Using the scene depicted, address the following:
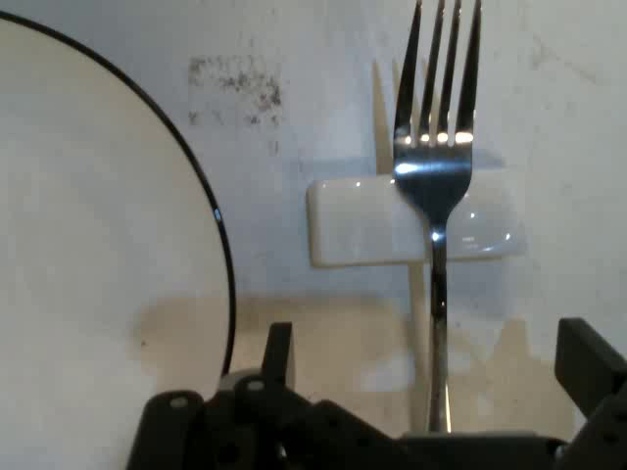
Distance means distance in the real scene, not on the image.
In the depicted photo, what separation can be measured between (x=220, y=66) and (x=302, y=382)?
0.12 metres

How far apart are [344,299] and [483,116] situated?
0.08 metres

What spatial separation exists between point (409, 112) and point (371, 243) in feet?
0.16

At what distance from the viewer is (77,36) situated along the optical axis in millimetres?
213

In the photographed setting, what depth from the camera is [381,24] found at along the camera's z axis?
0.22 m

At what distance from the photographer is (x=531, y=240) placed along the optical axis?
21.8 cm

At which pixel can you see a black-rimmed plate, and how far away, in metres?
[89,246], 0.209 metres

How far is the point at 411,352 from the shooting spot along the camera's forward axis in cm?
21.7

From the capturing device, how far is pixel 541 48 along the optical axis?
8.60 inches

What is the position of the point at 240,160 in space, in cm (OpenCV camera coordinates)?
(-2.7, -2.7, 21.4)

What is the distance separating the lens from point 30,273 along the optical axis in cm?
20.9

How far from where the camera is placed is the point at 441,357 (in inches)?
8.28

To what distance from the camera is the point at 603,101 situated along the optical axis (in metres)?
0.22

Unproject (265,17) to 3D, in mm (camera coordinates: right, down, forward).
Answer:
(-17, -78, 214)

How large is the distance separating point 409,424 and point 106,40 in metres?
0.18
